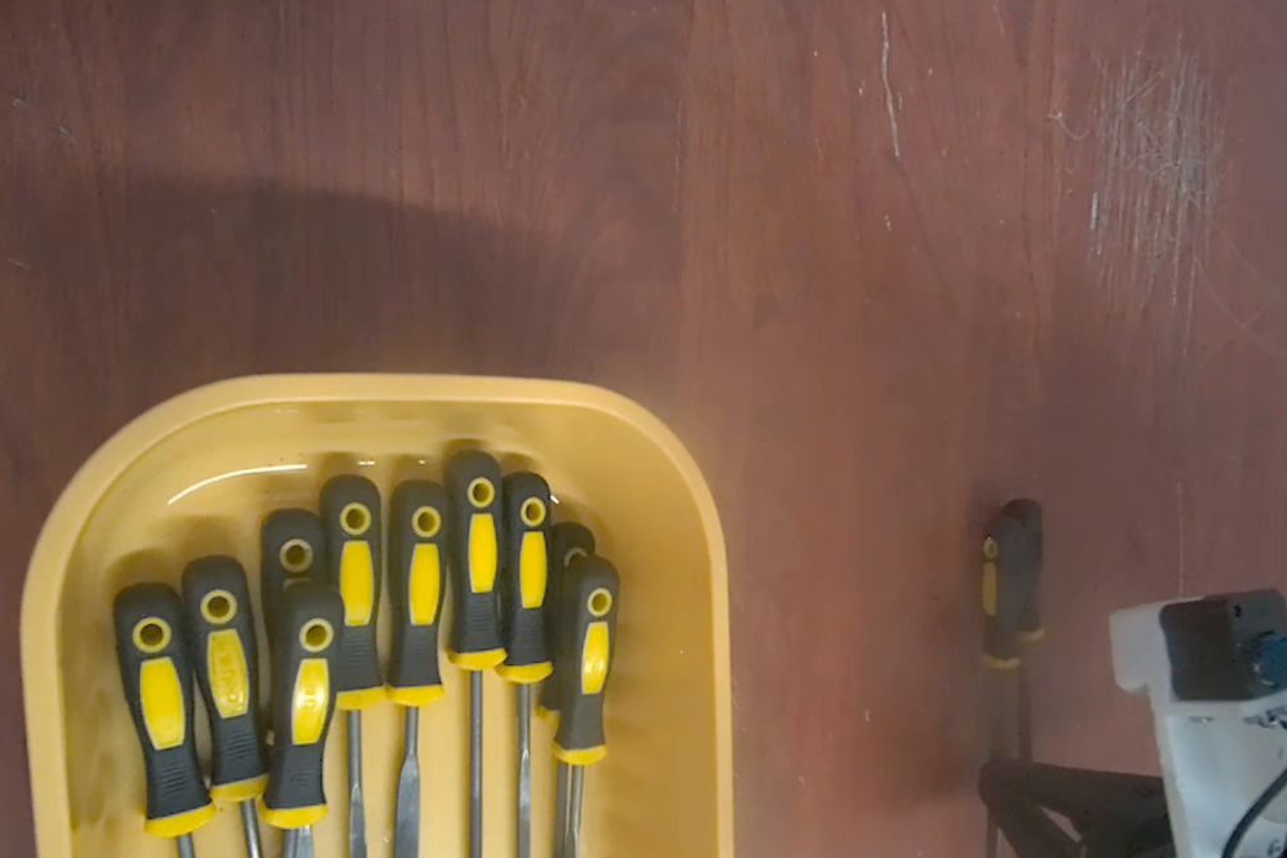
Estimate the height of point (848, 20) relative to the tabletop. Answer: 0 mm
